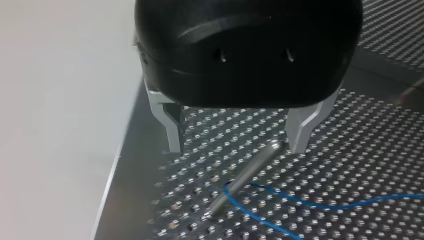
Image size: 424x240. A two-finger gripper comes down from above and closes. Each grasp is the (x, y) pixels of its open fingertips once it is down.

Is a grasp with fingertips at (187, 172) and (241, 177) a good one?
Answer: No

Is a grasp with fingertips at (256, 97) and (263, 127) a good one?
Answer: No

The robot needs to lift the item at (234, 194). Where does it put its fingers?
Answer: [[254, 144], [262, 181]]

